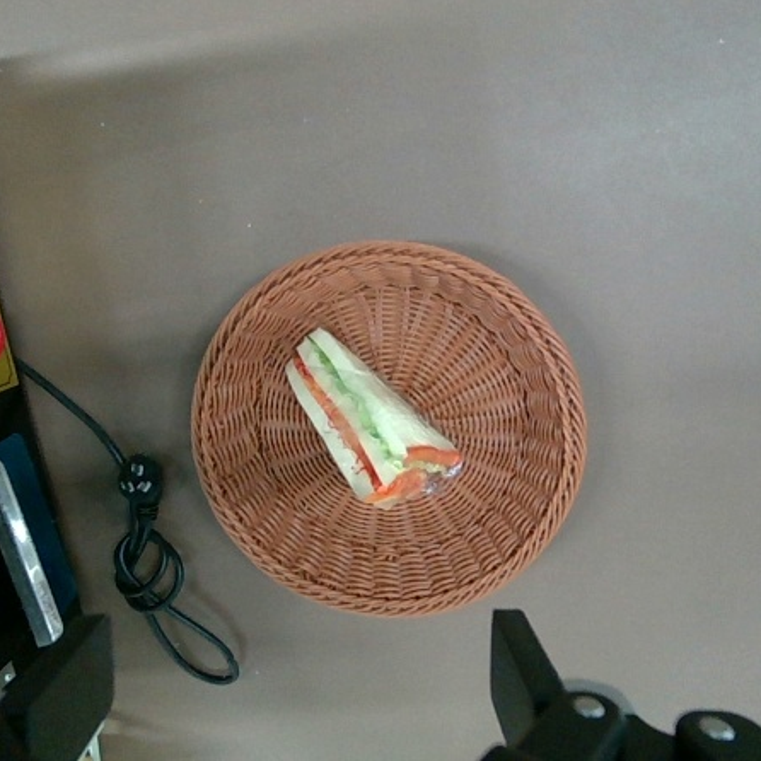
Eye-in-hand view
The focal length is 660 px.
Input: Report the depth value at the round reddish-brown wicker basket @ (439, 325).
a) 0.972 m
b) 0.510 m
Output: b
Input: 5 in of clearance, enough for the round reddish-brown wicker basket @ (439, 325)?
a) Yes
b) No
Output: b
